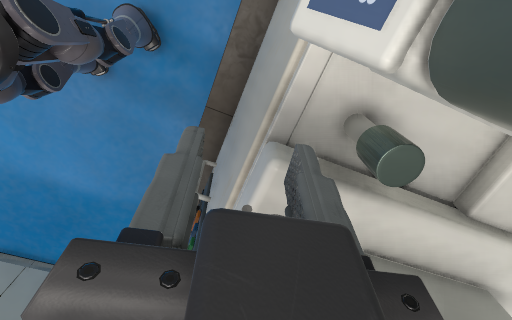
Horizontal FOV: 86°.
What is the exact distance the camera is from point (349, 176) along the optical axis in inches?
10.50

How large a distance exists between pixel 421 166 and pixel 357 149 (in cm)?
4.8

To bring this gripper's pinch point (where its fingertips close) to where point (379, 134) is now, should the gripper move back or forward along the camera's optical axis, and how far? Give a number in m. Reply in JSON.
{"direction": "forward", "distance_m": 0.052}

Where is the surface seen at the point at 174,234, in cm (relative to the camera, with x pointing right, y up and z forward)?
(-2.6, -2.4, 8.7)

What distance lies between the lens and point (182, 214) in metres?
0.095

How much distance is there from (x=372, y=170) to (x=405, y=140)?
0.031m

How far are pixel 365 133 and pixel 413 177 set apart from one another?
0.049m

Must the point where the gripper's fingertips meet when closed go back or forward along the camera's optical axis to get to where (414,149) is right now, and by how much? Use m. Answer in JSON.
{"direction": "forward", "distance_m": 0.033}

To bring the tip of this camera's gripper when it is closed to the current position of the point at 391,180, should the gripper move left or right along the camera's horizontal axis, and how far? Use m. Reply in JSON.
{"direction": "right", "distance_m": 0.104}

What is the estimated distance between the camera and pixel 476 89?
3.66 inches

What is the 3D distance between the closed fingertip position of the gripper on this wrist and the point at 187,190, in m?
0.059

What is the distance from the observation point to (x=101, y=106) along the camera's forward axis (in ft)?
4.831

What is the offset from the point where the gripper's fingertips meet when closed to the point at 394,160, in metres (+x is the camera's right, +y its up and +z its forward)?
(0.103, -0.002, 0.036)

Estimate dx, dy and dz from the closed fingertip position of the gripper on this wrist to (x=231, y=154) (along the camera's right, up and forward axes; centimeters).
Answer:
(-3.4, 0.7, 28.8)

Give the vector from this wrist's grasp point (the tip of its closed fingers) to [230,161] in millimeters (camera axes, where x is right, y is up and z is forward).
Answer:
(-34, -4, 270)

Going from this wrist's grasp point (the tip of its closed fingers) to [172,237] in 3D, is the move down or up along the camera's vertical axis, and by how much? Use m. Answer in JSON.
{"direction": "down", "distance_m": 0.026}

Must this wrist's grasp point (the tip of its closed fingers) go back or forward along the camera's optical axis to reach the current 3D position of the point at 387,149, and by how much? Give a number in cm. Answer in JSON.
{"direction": "forward", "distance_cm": 3.4}

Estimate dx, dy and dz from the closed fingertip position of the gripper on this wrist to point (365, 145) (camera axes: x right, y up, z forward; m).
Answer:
(0.091, 0.009, 0.058)

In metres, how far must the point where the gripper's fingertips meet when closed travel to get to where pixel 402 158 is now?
0.114

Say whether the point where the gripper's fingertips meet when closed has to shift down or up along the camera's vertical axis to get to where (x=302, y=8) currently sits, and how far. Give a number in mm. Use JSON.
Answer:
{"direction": "up", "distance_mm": 83}
